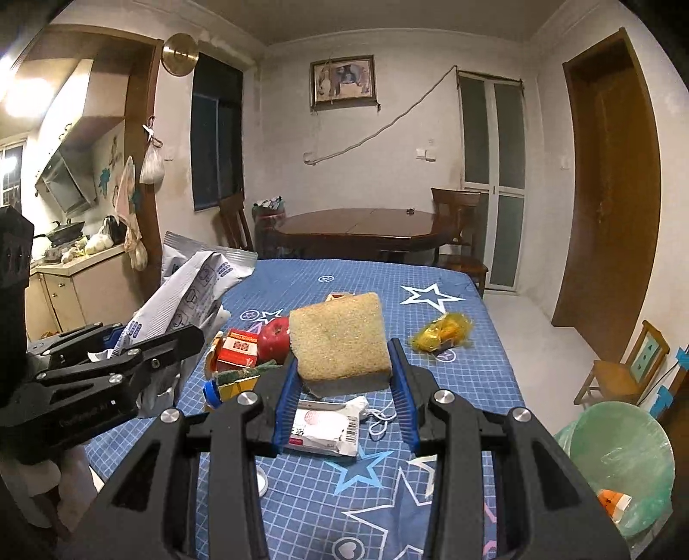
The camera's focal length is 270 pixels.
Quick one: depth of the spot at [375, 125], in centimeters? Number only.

195.7

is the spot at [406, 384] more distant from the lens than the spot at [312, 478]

no

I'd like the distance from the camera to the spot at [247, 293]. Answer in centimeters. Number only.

61.8

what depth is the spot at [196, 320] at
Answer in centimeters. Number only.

14.1

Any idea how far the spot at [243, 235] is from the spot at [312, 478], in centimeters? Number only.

206.9

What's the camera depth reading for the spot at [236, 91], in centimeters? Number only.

187.6

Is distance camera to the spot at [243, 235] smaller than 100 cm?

no

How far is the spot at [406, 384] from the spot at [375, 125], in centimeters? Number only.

234.8

